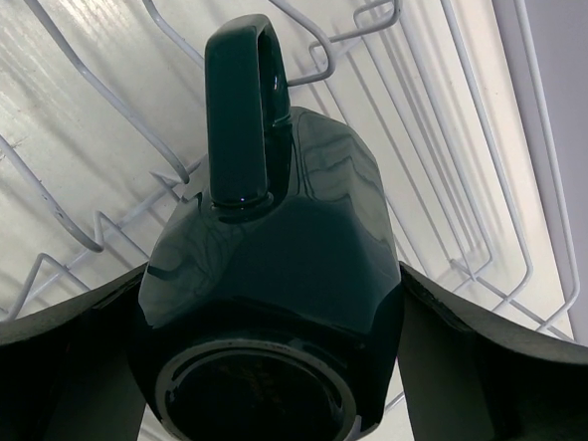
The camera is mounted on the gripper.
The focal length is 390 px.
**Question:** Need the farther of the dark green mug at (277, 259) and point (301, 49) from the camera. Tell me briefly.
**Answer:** point (301, 49)

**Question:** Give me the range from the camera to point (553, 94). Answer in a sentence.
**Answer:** That's 25.1 centimetres.

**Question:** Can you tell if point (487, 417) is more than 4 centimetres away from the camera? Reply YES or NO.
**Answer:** YES

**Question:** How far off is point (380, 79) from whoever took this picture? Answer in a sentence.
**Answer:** I'd say 22.5 centimetres.

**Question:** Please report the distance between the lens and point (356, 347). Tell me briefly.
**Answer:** Maybe 8.4 centimetres.

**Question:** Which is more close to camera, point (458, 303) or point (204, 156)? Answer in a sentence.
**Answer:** The nearer one is point (458, 303).

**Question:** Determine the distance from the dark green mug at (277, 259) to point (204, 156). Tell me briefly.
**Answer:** Around 12.6 centimetres.

